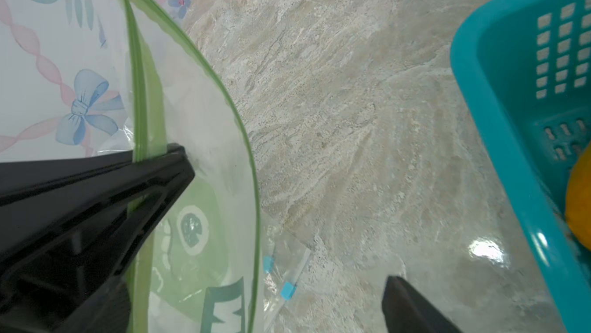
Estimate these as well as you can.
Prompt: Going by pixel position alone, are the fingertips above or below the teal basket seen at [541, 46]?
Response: Below.

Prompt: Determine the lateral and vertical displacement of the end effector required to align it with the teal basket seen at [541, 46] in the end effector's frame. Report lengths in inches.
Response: Right by 6.9 in; up by 1.8 in.

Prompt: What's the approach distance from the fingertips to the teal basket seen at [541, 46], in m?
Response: Around 0.126 m.

